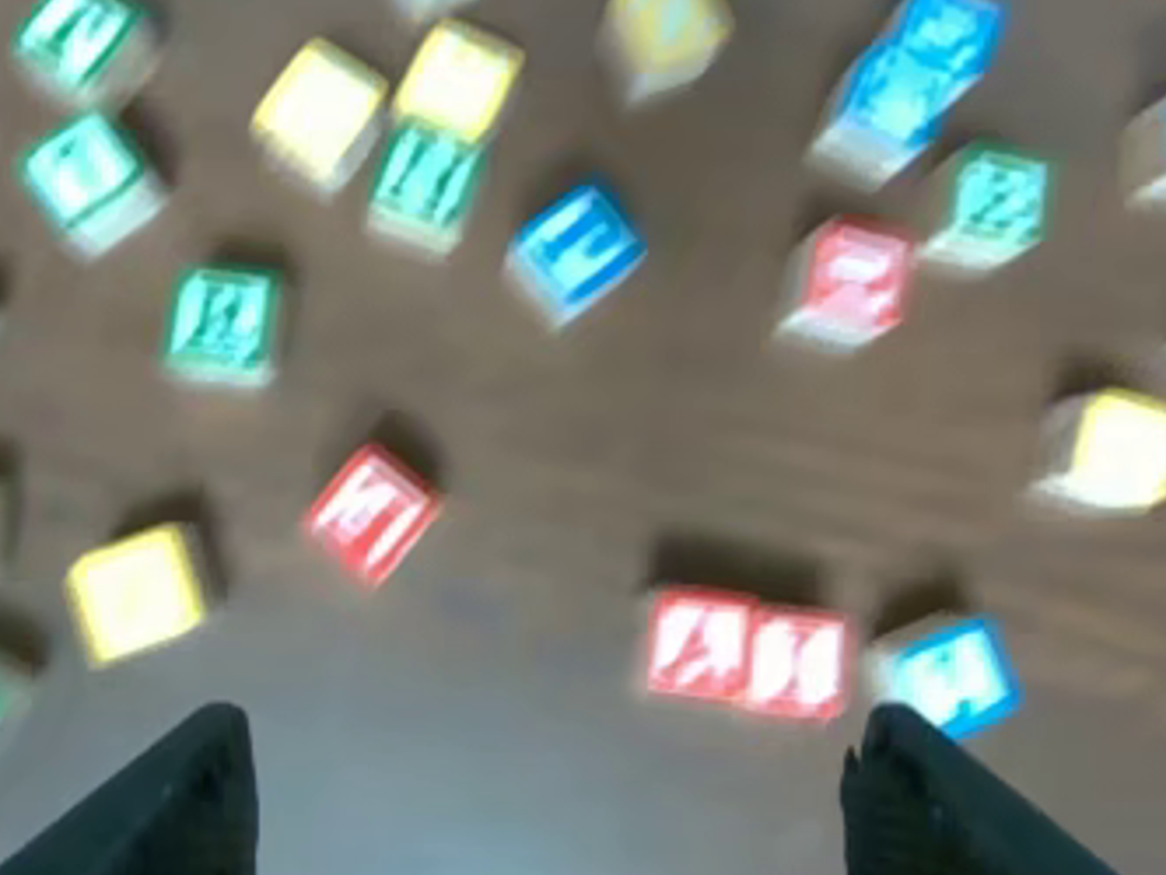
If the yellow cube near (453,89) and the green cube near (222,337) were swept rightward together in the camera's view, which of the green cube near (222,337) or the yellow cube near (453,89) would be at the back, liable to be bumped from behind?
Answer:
the green cube
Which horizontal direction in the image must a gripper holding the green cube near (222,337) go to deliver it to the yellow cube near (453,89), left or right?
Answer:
right
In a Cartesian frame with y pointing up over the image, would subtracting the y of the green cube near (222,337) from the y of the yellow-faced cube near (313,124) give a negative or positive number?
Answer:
positive
